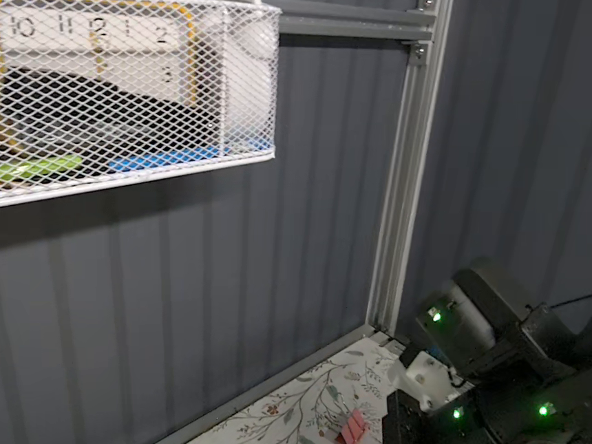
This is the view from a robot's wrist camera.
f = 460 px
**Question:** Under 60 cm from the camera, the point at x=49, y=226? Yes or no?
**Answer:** yes

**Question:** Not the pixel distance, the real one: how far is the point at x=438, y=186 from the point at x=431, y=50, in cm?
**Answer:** 18.7 cm

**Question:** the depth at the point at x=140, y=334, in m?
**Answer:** 0.496 m

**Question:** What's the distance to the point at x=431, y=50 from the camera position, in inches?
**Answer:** 27.6 in

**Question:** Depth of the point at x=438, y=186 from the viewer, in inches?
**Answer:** 29.6 in

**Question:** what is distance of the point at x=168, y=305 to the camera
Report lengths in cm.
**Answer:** 51.5 cm

